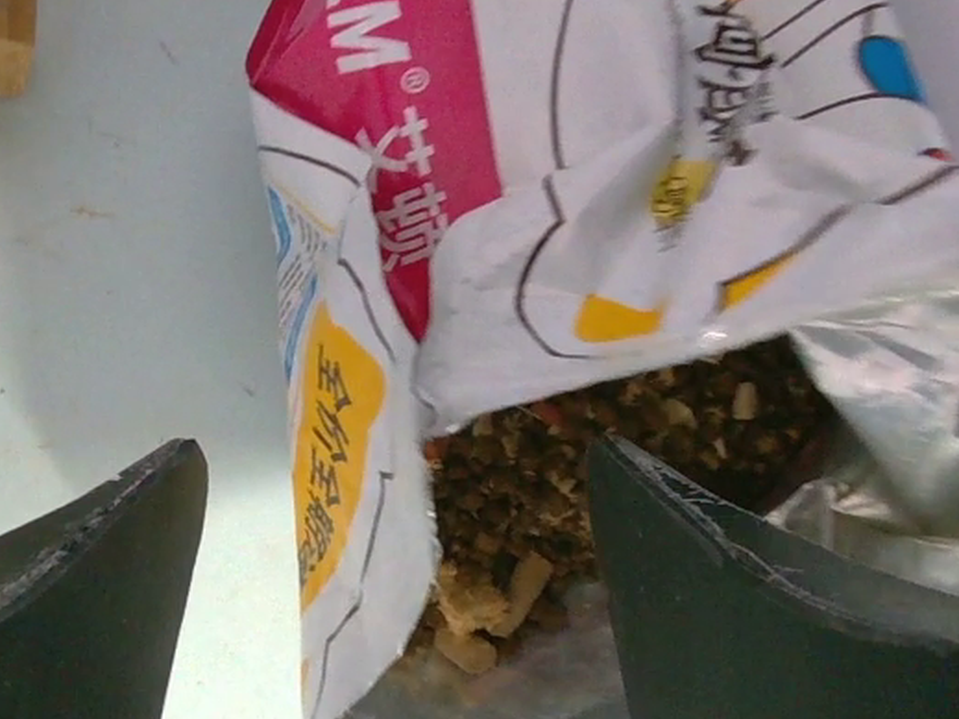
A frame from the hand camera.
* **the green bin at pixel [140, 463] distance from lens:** can't see any green bin
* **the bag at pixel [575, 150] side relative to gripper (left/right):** right
